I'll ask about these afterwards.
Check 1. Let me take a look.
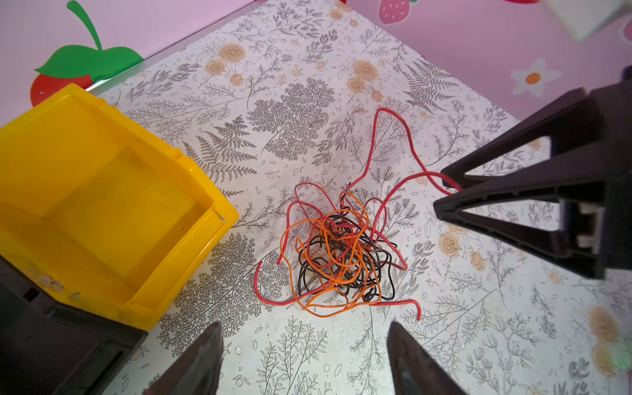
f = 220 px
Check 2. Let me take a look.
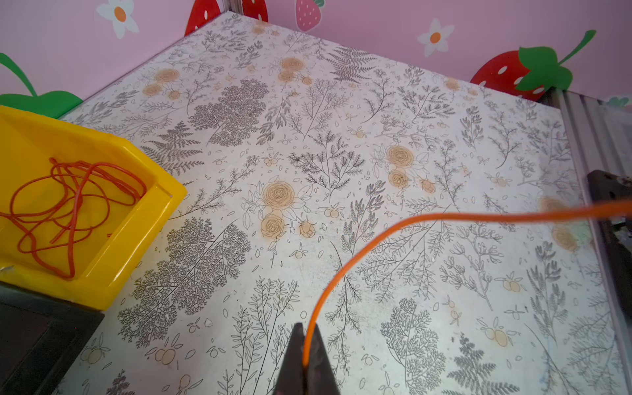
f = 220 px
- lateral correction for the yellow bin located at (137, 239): Left 0.15 m
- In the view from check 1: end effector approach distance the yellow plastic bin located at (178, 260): 0.09 m
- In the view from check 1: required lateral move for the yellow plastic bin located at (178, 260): Left
